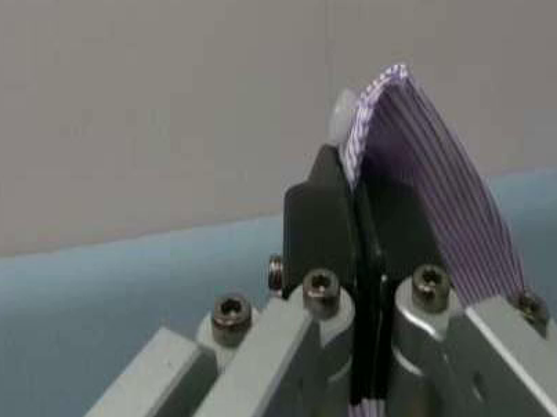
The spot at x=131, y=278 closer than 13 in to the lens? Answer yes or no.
No
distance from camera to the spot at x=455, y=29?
655 mm
